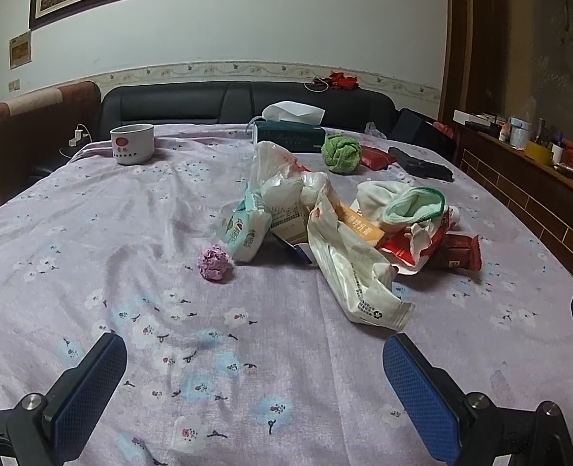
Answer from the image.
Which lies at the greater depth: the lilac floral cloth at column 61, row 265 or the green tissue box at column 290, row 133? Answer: the green tissue box
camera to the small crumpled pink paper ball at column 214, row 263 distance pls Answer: around 23.2 cm
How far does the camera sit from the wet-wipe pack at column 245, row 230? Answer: around 24.9 cm
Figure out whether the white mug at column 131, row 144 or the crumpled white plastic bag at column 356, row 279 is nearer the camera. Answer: the crumpled white plastic bag
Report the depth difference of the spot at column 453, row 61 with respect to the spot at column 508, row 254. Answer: around 95.2 cm
